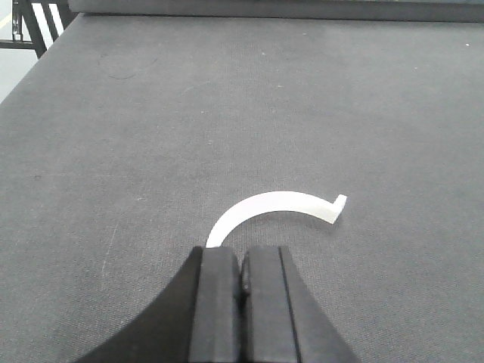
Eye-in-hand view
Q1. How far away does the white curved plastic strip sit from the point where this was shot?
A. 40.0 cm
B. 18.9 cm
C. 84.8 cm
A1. A

